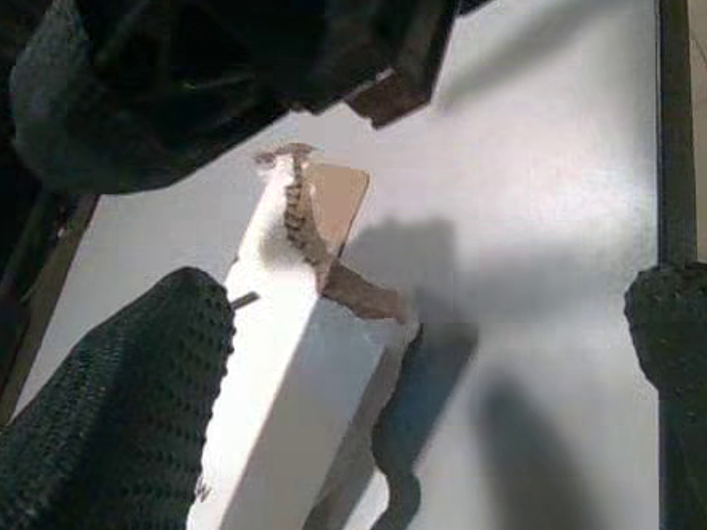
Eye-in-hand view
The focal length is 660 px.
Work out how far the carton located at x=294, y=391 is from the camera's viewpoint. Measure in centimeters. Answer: 16.6 cm
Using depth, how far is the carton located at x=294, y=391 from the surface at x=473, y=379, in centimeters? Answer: 4.5 cm
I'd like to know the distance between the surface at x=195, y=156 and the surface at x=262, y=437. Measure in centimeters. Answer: 8.6 cm
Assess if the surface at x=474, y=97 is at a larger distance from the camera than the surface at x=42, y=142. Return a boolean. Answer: true
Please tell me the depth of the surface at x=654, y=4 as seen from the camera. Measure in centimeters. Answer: 16.5 cm
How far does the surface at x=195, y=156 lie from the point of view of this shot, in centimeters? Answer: 10.3 cm
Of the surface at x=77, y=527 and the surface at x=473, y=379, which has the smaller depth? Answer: the surface at x=77, y=527
